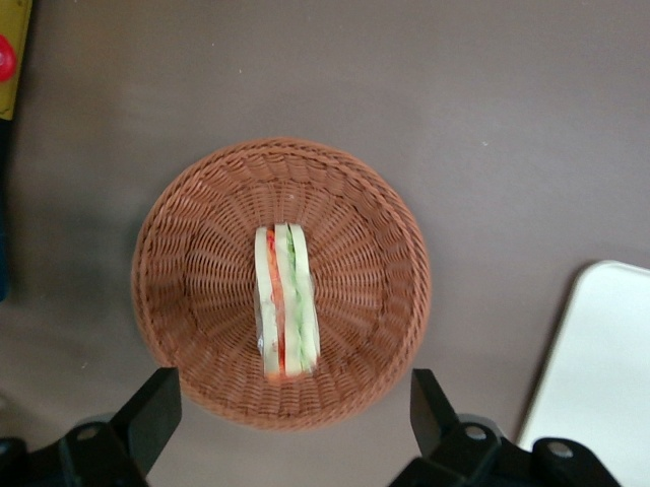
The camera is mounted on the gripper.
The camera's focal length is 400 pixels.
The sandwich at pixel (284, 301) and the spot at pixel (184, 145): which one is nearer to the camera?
the sandwich at pixel (284, 301)
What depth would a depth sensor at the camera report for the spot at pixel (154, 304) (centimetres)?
around 40.2 cm
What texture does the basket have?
Woven wicker
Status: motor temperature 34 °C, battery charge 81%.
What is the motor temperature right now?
The motor temperature is 34 °C.
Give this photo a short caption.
Wrapped sandwich in a round basket
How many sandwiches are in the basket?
There is one sandwich in the basket.
